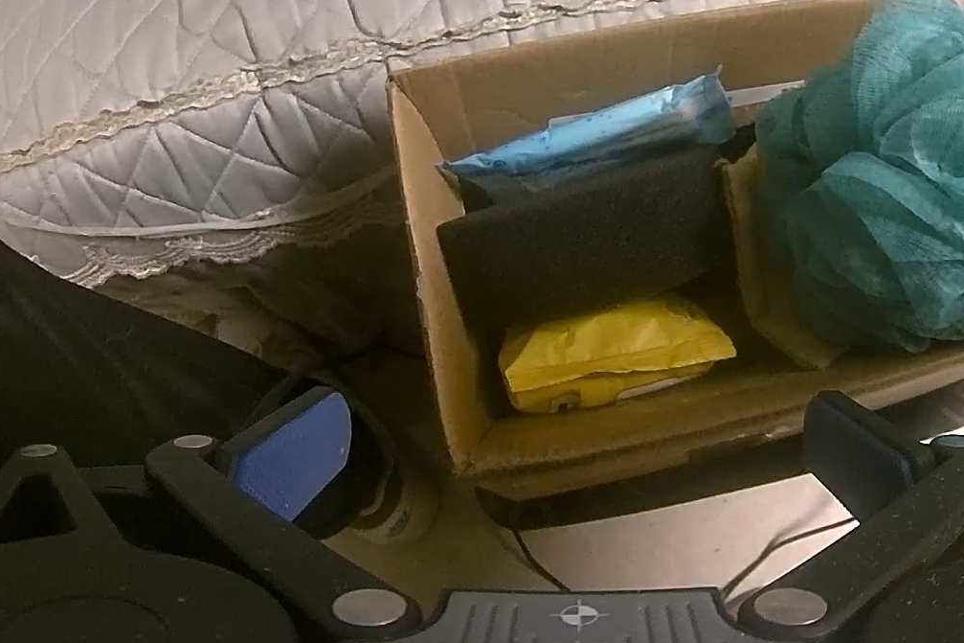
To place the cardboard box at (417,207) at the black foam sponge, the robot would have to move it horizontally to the right in the image.
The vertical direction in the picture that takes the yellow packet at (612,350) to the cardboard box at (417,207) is up.
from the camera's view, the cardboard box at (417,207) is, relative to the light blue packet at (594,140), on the left.
